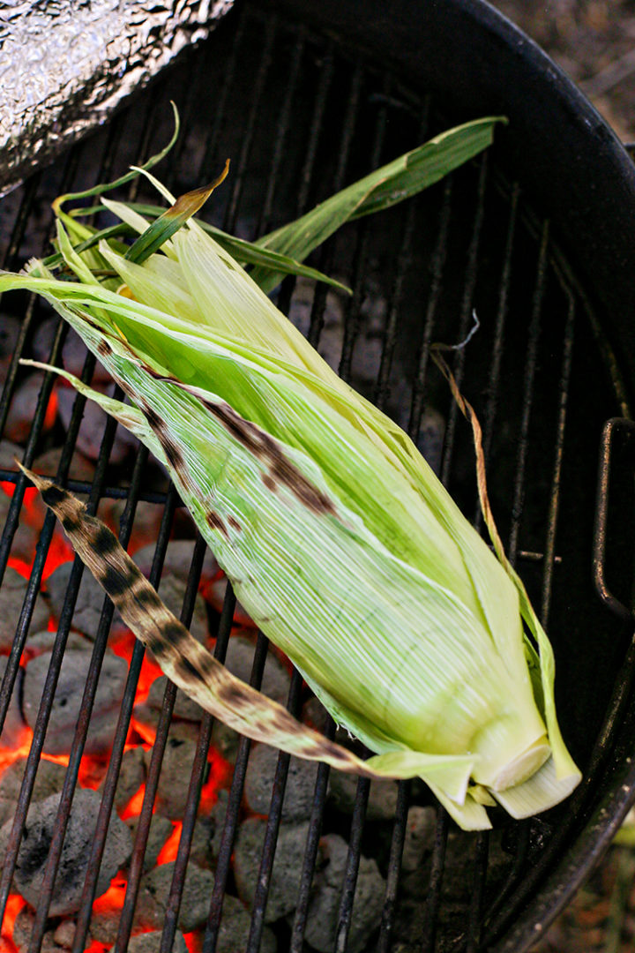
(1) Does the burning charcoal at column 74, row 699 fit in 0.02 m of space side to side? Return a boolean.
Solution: False
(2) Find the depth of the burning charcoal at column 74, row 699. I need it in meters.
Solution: 0.422 m
